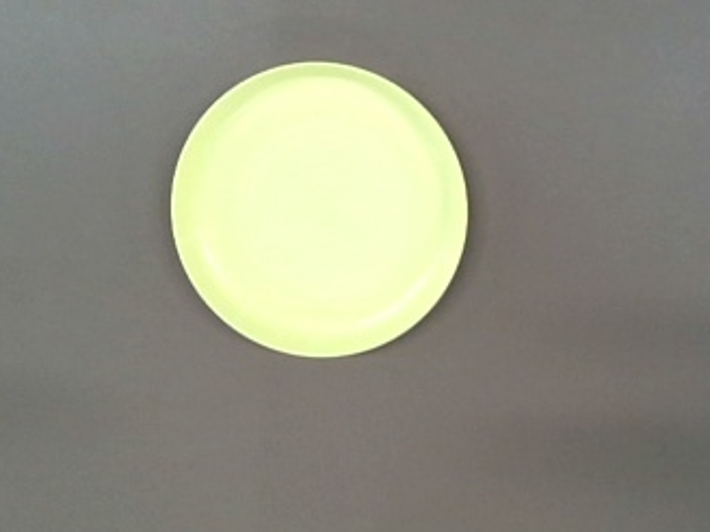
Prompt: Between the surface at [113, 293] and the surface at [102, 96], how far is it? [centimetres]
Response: About 12.5 centimetres.

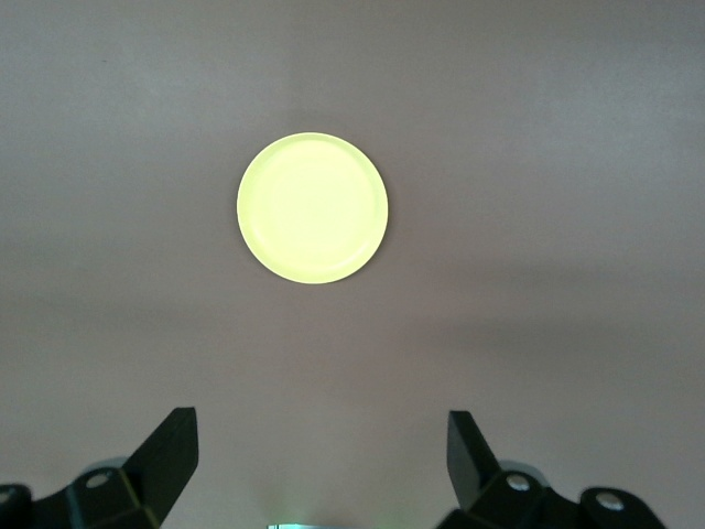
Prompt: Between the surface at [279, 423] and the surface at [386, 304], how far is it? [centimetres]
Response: About 22.3 centimetres.

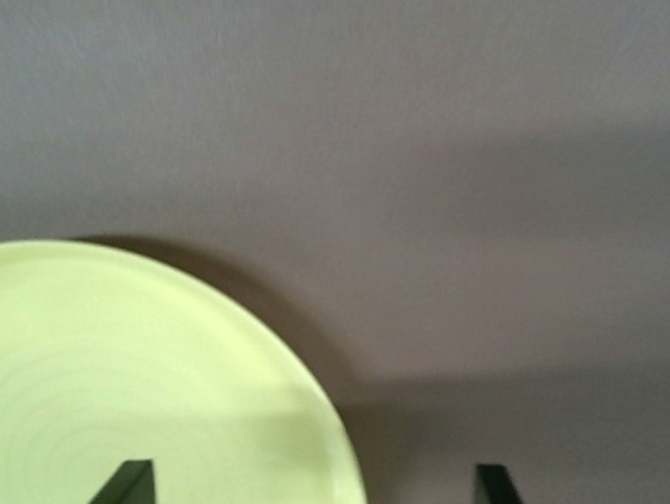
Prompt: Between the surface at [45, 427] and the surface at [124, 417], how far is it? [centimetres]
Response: About 2.8 centimetres.

